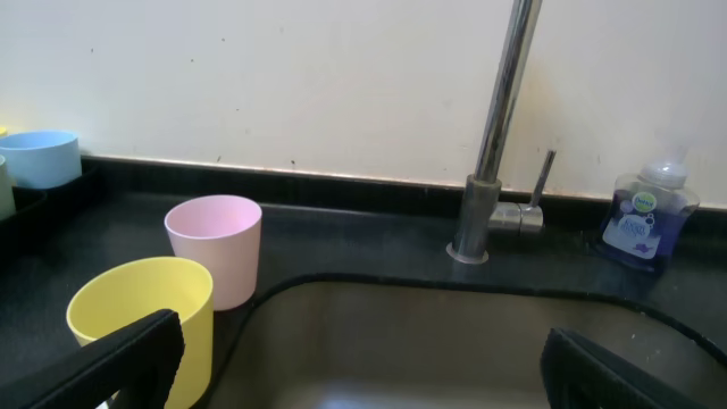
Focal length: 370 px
Centering the tool tip on the soap bottle at 643,216 calls for a sideways translation of 30 cm right.
Depth-wise, along the approach, the soap bottle at 643,216 lies in front of the fingers by 28 cm.
